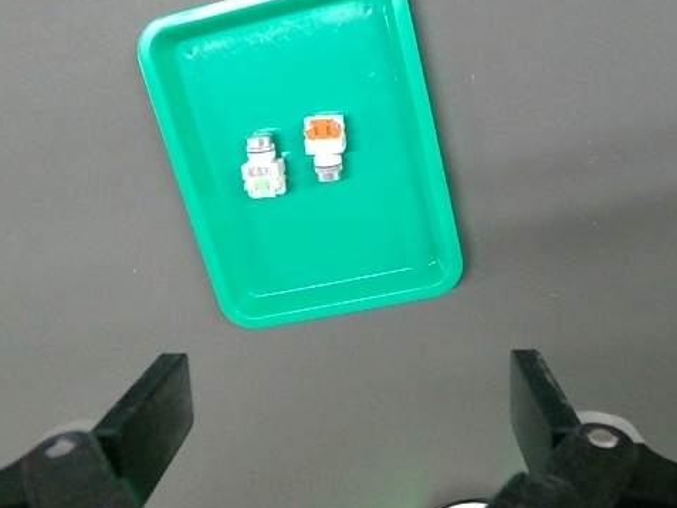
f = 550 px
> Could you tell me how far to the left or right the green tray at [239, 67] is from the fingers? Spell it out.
five inches to the left
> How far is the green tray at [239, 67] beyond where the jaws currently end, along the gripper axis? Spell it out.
sixteen inches
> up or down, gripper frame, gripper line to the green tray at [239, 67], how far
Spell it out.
six inches up
